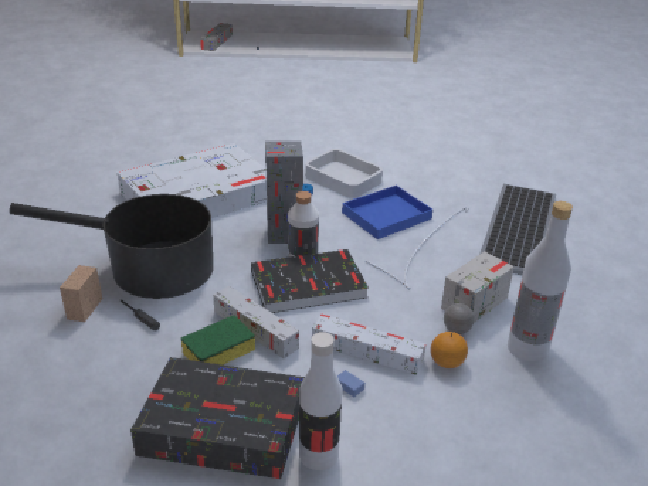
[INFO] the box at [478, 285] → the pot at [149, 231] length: 2.2 ft.
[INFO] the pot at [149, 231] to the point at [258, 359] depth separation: 0.9 ft.
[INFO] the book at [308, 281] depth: 4.7 ft.
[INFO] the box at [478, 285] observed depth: 4.4 ft.
